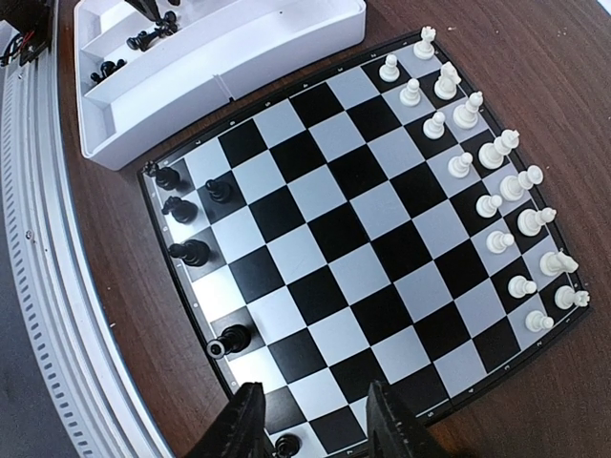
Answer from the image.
> Checking alignment with the glossy black chessman located at (194, 252): does the arm go left or right?
A: left B: right
A
> How much do the fingers need to go left or right to get in line with the chessboard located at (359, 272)?
A: left: 1.2 inches B: right: 1.2 inches
B
> How far must I push the gripper forward so the fingertips line up with the glossy black chessman located at (194, 252)?
A: 5.0 inches B: 1.2 inches C: 2.5 inches
A
> Let me know the depth of the chessboard.
A: 4.6 inches B: 15.3 inches C: 8.4 inches
C
